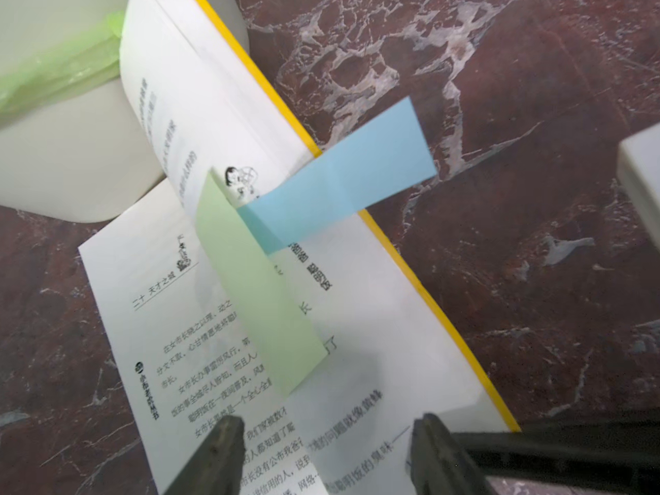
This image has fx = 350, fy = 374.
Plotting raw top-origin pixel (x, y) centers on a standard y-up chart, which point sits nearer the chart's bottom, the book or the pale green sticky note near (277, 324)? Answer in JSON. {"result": "the pale green sticky note"}
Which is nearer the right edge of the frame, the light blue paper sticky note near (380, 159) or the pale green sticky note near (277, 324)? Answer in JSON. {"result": "the light blue paper sticky note"}
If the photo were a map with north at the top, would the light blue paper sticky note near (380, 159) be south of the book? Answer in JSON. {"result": "no"}
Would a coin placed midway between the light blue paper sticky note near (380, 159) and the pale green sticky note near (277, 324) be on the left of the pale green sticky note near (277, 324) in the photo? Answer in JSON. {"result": "no"}
